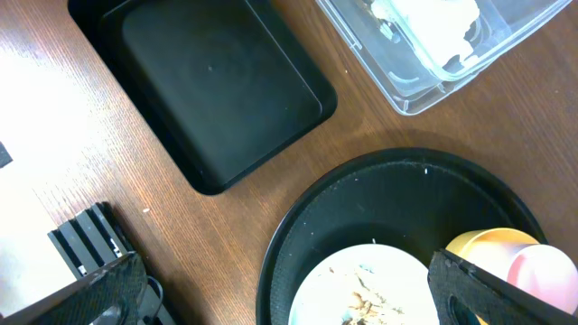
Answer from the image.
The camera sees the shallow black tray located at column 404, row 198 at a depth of 36.5 cm.
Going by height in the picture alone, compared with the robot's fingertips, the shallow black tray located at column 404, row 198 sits higher.
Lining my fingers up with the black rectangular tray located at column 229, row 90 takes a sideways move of 7.3 cm left.
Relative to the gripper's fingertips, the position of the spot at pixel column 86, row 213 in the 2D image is higher.
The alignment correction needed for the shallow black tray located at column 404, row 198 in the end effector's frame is 14.2 cm right and 12.7 cm down.
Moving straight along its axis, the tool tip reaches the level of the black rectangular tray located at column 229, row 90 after 28.9 cm.
